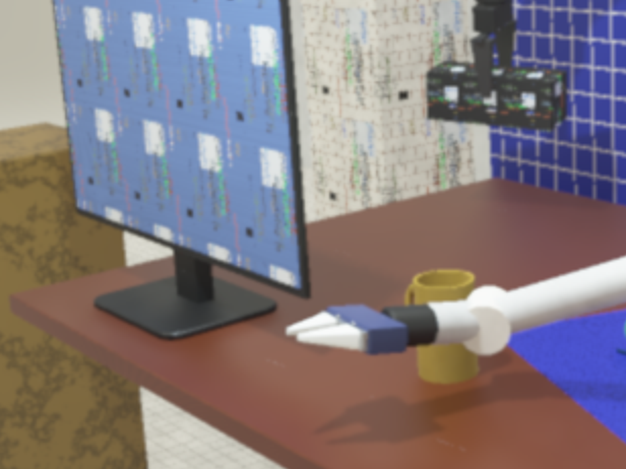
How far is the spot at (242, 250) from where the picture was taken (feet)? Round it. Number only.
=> 5
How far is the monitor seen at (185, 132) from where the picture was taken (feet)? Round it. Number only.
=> 6
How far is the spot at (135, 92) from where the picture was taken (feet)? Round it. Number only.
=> 6
